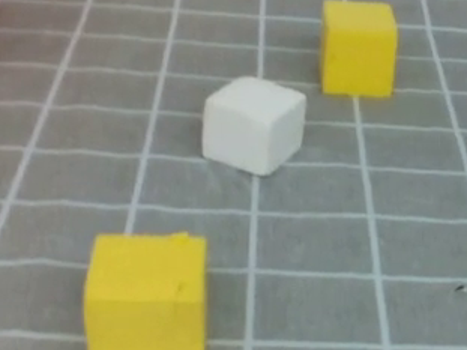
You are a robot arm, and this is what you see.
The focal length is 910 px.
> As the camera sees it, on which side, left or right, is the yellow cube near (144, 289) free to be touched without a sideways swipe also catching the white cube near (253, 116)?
left
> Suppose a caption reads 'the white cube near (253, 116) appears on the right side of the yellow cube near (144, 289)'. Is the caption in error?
no
